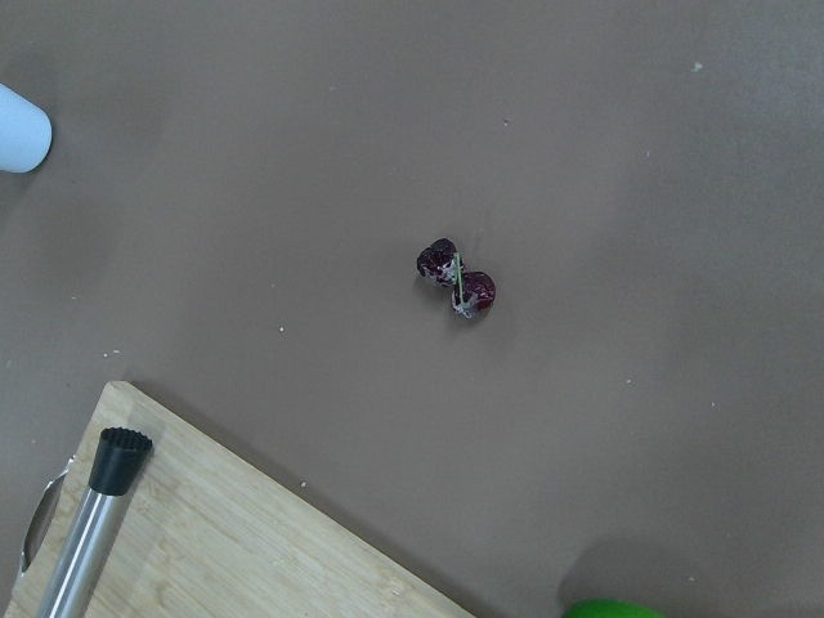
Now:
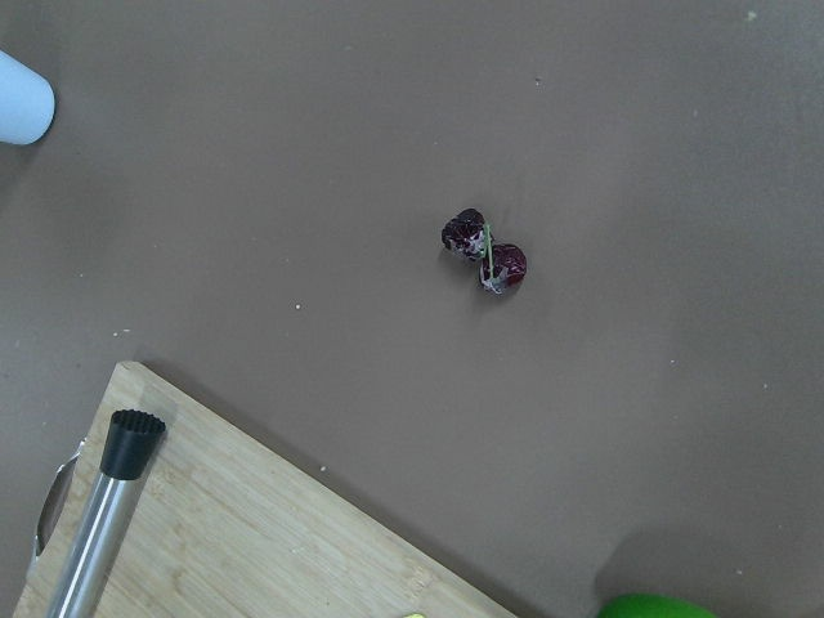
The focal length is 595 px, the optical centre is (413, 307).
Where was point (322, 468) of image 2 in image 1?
[302, 483]
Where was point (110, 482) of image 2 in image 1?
[97, 497]
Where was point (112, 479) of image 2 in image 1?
[100, 494]
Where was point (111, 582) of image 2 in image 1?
[96, 596]
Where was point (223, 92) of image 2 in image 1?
[214, 126]
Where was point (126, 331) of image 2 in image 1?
[116, 352]
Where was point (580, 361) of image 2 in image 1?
[544, 381]
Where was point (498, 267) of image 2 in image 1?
[469, 293]
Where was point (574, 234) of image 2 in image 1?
[539, 263]
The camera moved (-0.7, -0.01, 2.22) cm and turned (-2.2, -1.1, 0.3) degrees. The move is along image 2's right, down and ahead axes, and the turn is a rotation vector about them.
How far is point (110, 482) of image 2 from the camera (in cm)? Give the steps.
Same point in image 1: (97, 497)
Lens distortion: small
Corrected for the turn = (97, 497) rotated by (2.2, 1.1, -0.3) degrees = (116, 472)
Shift in y = 472 − 482 = -10 px
Pixels from centre = 472 − 307 = 165 px
Depth = (focal length × move down − pixels from centre × move ahead) ÷ shift = (595 × (-0.01) − 165 × 2.22) ÷ (-10) = (-5.95 − 366.3) ÷ (-10) = -372.25 ÷ (-10) = 37.2 cm
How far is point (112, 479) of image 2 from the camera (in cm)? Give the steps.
Same point in image 1: (100, 494)
Lens distortion: small
Corrected for the turn = (100, 494) rotated by (2.2, 1.1, -0.3) degrees = (119, 469)
Shift in y = 469 − 479 = -10 px
Pixels from centre = 469 − 307 = 162 px
Depth = (focal length × move down − pixels from centre × move ahead) ÷ shift = (595 × (-0.01) − 162 × 2.22) ÷ (-10) = (-5.95 − 359.64) ÷ (-10) = -365.59 ÷ (-10) = 36.6 cm
